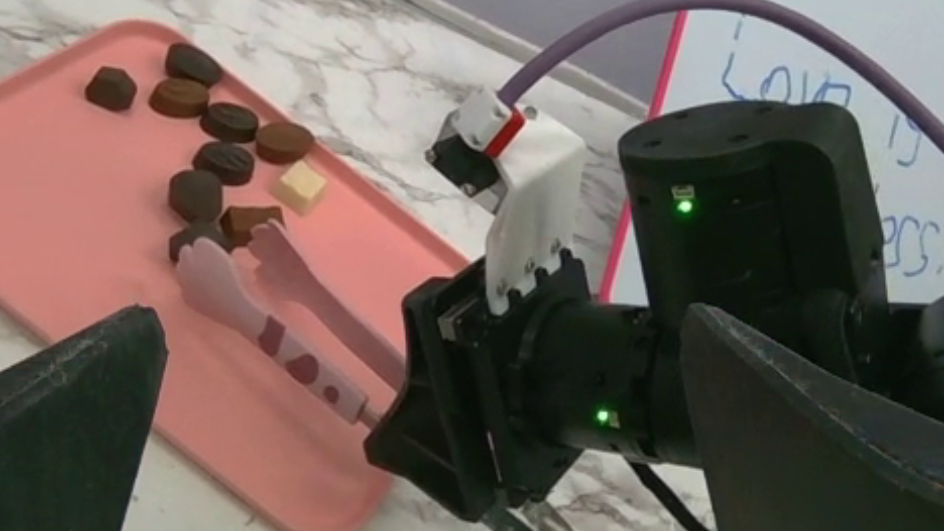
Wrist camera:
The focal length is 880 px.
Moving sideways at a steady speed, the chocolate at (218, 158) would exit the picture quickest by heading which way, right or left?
left
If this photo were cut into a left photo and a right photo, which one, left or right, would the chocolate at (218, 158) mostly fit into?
left
